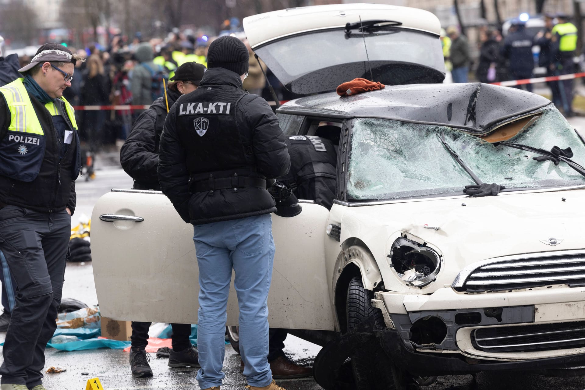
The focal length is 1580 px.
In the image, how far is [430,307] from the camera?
7520 millimetres

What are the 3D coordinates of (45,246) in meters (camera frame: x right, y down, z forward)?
(-1.43, 0.30, 9.16)

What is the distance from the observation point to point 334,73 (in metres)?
13.0

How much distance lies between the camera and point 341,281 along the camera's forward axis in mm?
8883

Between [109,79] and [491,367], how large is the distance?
89.9ft

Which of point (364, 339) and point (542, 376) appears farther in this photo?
point (542, 376)

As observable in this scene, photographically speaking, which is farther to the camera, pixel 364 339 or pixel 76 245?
pixel 76 245

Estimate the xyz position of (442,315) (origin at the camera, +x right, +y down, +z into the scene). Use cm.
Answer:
(72, 57, 754)

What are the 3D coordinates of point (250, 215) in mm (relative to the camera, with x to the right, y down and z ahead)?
(-222, 110, 8297)

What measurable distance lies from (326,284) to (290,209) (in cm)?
48

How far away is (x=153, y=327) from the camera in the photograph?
12539 mm

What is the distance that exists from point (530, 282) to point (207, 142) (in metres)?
1.89

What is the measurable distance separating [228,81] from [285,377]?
8.00 feet

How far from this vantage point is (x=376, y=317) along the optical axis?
26.2 feet

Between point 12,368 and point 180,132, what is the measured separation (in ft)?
5.52

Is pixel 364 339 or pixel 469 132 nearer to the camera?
pixel 364 339

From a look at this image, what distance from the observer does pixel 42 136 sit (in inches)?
348

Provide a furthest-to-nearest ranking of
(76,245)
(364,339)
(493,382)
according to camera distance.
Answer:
(76,245)
(493,382)
(364,339)

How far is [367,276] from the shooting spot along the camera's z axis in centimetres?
812

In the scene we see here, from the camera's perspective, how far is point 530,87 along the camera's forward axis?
1512 inches

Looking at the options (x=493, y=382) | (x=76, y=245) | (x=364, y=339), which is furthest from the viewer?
(x=76, y=245)

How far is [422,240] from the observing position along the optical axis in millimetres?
7922

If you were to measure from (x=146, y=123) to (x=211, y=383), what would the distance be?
95.5 inches
